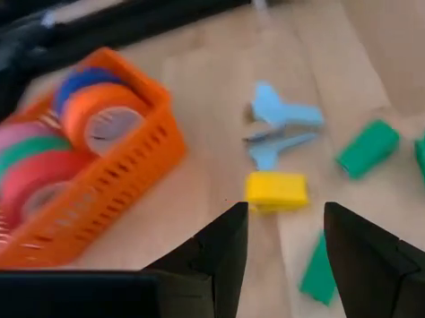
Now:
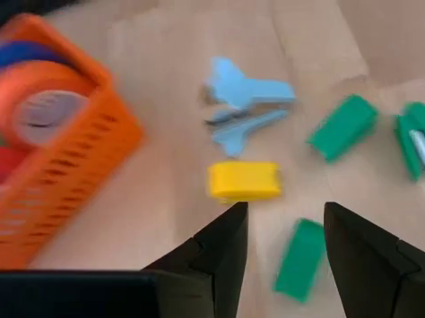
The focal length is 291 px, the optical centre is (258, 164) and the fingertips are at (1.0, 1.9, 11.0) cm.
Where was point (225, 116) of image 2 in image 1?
[261, 136]
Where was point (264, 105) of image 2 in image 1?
[296, 127]
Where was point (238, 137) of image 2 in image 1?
[271, 154]
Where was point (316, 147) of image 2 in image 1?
[343, 164]
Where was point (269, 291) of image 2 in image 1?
[296, 293]
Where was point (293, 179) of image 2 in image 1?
[320, 192]
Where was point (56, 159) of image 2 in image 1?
[111, 167]
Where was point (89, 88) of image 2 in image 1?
[146, 108]
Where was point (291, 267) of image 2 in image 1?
[315, 271]
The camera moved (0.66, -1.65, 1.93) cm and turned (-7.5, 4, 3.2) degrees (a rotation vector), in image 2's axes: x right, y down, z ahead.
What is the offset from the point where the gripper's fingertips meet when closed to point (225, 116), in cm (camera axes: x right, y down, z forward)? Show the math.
In image 1: (261, 136)
Lens distortion: small
Without the rotation = (261, 136) rotated by (7.5, -4, -3.2) degrees = (238, 97)
Parallax in y = 97 - 116 = -19 px
Pixels from centre = 97 - 164 = -67 px
Depth = (focal length * move down - pixels from centre * move ahead) / parallax = (291 * (-1.65) - (-67) * 1.93) / (-19) = (-480.15 - (-129.31)) / (-19) = -350.84 / (-19) = 18.5 cm
Right of the camera = (x - centre x) * depth / focal length = (225 - 258) * 18.5 / 291 = -2.1 cm
Down from the camera = (y - centre y) * depth / focal length = (116 - 164) * 18.5 / 291 = -3.1 cm
From the fingertips = (right, down, depth) - fingertips = (-2.1, -3.1, 18.5) - (1.0, 1.9, 11.0) = (-3.1, -5.0, 7.5) cm
If I closed now, would that point be between the fingertips? no
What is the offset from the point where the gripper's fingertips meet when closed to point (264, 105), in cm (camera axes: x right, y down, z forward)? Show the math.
In image 1: (296, 127)
Lens distortion: small
Without the rotation = (296, 127) rotated by (7.5, -4, -3.2) degrees = (273, 86)
Parallax in y = 86 - 105 = -19 px
Pixels from centre = 86 - 164 = -78 px
Depth = (focal length * move down - pixels from centre * move ahead) / parallax = (291 * (-1.65) - (-78) * 1.93) / (-19) = (-480.15 - (-150.54)) / (-19) = -329.61 / (-19) = 17.3 cm
Right of the camera = (x - centre x) * depth / focal length = (264 - 258) * 17.3 / 291 = 0.4 cm
Down from the camera = (y - centre y) * depth / focal length = (105 - 164) * 17.3 / 291 = -3.5 cm
From the fingertips = (right, down, depth) - fingertips = (0.4, -3.5, 17.3) - (1.0, 1.9, 11.0) = (-0.6, -5.4, 6.3) cm
If I closed now, would that point be between the fingertips? no
